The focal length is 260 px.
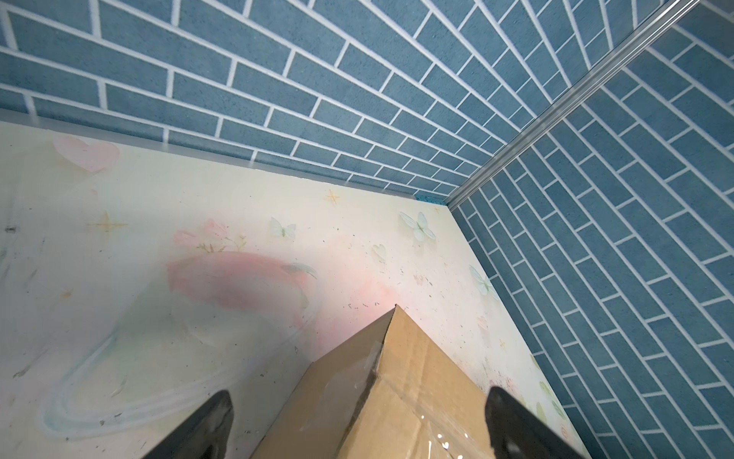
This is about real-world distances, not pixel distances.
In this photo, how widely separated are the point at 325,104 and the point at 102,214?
322mm

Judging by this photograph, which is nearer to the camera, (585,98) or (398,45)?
(398,45)

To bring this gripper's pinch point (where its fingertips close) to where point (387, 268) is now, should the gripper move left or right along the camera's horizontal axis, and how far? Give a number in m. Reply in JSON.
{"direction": "right", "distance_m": 0.059}

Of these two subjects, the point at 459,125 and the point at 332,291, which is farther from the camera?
the point at 459,125

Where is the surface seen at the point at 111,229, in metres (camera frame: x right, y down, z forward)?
(-0.261, -0.022, 0.273)

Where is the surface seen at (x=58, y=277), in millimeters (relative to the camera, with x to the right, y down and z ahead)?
(-269, 21, 232)

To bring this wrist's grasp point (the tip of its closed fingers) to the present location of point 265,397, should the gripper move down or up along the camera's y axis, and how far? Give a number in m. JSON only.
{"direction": "down", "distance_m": 0.094}

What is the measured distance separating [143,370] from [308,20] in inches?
15.70

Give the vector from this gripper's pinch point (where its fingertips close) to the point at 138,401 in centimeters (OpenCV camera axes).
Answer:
(-18.7, 6.9, 12.7)

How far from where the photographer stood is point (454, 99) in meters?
0.513

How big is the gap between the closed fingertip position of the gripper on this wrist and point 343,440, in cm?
5.5

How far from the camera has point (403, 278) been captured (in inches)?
20.03

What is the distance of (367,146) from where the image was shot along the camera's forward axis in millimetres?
536

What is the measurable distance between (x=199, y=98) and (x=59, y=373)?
0.319 metres

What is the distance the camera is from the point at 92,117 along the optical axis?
0.325m

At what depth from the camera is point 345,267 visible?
43.6 cm

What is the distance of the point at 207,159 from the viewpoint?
384mm

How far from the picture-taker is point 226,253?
0.331 meters

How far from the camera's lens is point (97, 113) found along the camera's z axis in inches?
12.75

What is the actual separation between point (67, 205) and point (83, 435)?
0.677 feet

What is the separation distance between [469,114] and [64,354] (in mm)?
704

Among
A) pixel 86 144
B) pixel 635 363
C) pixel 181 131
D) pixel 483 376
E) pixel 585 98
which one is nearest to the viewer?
pixel 86 144

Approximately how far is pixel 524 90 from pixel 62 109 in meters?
0.786

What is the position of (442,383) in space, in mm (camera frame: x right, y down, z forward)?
(64, 92, 192)

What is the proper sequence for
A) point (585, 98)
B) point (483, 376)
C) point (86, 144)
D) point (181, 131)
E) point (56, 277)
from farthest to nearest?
point (585, 98), point (483, 376), point (181, 131), point (86, 144), point (56, 277)

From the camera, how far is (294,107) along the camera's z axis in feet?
1.333

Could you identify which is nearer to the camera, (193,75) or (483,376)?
(193,75)
